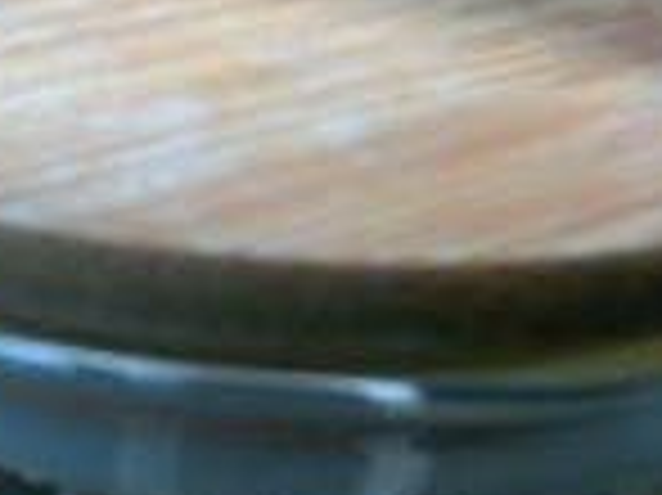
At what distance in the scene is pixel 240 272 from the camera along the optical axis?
0.04 m

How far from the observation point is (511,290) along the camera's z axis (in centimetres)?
4.3

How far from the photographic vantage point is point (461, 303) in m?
0.04

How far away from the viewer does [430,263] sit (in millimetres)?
42

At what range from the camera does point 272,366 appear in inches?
1.67

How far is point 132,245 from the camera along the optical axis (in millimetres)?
39

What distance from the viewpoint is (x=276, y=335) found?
42 mm

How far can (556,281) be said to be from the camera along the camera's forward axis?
44mm
